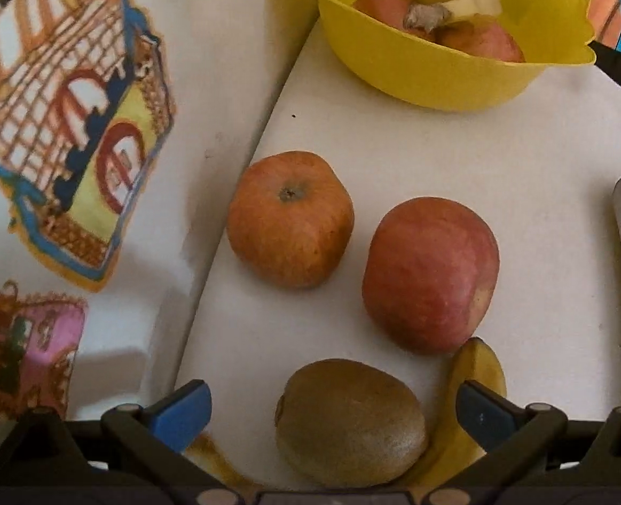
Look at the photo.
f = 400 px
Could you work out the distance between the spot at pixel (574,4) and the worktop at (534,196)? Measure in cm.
16.0 centimetres

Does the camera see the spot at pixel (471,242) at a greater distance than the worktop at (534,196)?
no

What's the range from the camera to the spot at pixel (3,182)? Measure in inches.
2.9 inches

